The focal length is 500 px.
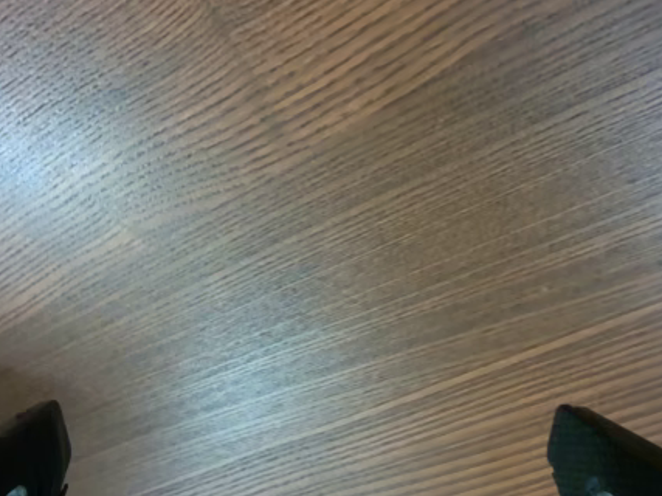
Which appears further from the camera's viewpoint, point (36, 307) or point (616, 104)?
point (36, 307)

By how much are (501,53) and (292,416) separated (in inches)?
7.02

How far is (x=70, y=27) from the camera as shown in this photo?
0.16 m

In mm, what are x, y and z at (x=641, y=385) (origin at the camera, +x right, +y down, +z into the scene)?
(132, 59, 217)

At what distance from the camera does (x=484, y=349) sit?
0.21 meters

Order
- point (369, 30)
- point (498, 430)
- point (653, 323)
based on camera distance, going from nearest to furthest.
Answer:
point (369, 30) → point (653, 323) → point (498, 430)

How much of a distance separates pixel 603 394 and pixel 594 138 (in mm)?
118

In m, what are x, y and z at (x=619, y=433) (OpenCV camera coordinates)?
(0.045, 0.029, 0.080)

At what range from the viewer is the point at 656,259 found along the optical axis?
18.7 cm

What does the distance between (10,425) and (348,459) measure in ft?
0.66

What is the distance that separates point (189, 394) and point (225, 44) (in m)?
0.16

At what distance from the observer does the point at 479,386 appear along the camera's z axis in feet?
0.73

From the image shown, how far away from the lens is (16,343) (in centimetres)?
22.9

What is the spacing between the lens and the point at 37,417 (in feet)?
0.27

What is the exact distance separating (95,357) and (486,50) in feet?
0.68

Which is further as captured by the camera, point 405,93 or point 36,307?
point 36,307

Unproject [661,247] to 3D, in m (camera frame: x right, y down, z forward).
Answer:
(0.120, 0.000, 0.185)

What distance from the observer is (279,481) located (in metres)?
0.26

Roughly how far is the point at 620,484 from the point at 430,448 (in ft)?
0.59

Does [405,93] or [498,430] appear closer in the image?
[405,93]

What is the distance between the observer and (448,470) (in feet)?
0.82

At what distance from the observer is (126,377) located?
23.4 cm

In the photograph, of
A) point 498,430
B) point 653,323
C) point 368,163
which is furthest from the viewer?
point 498,430
